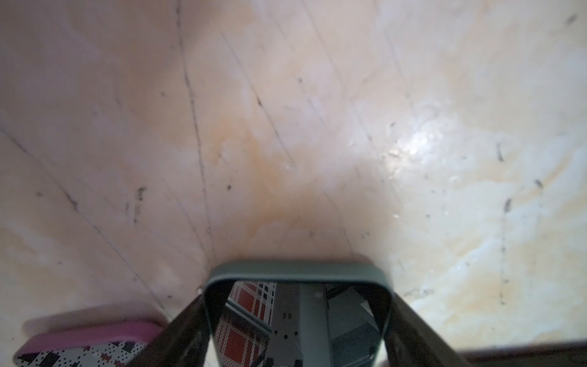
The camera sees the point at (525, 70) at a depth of 0.06m.
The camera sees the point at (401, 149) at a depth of 0.07m.
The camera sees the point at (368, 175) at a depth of 0.07m.
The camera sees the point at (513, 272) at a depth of 0.09m.
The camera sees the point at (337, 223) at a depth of 0.08m.
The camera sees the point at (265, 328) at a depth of 0.09m.
